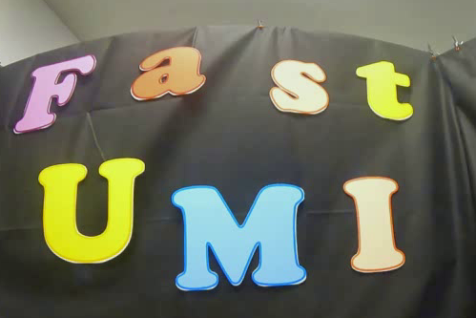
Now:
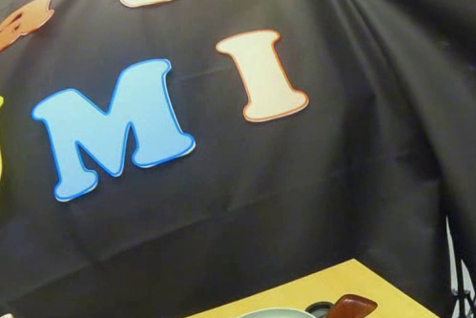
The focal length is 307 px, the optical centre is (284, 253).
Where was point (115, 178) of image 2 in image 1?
[233, 286]
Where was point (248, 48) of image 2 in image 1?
[369, 194]
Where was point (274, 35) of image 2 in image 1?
[393, 186]
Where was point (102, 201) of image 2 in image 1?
[215, 300]
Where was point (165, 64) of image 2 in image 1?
[299, 193]
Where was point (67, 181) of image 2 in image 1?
[190, 274]
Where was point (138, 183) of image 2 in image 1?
[251, 296]
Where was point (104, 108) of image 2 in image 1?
[239, 220]
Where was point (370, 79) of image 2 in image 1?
[458, 244]
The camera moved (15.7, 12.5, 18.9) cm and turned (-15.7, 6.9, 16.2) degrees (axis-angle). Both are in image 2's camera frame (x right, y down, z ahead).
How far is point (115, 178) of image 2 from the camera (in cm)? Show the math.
In image 1: (233, 286)
Lens distortion: too large to triangulate
Depth by eye ≈ 61.1 cm
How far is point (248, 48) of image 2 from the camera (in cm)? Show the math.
In image 1: (369, 194)
Lens distortion: too large to triangulate
Depth by eye ≈ 62.2 cm
